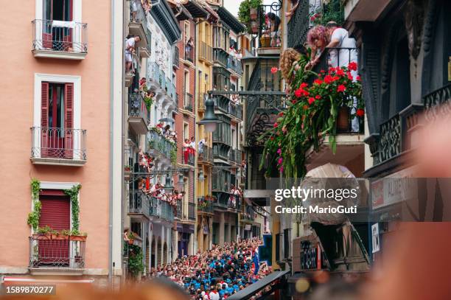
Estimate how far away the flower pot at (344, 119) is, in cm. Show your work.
Edge pixels: (343, 106), (343, 132)
Actual size ~ 37.4 cm
Size in the image = 132 - 106 = 26 px
Focal length ~ 1180 px
Distance = focal length * actual size / size in the image = 1180 * 37.4 / 26 = 1697.4 cm
